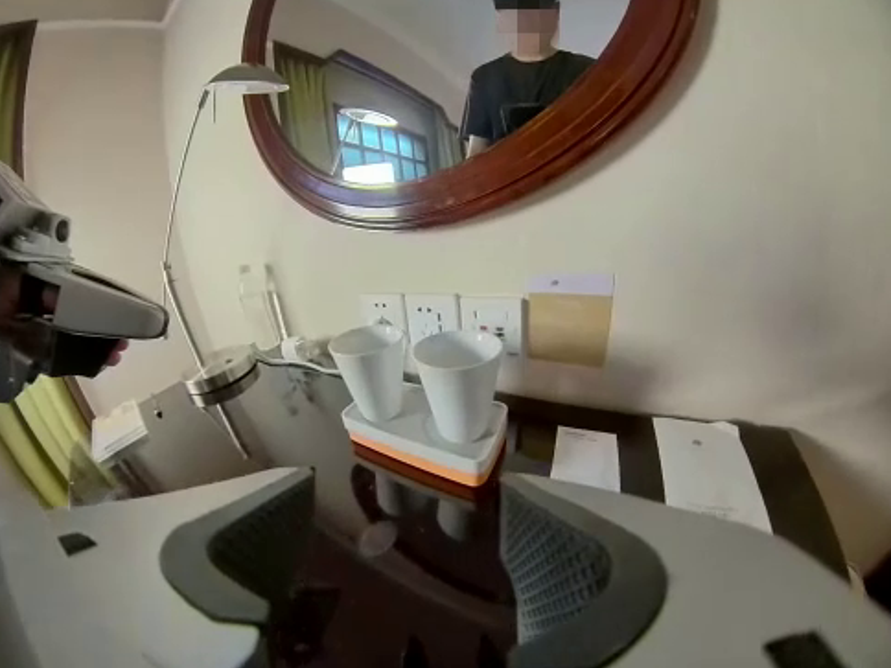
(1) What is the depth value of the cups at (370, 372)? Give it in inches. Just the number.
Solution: 10.8
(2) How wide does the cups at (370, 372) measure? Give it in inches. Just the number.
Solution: 2.6
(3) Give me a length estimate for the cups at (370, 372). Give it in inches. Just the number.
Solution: 4.3
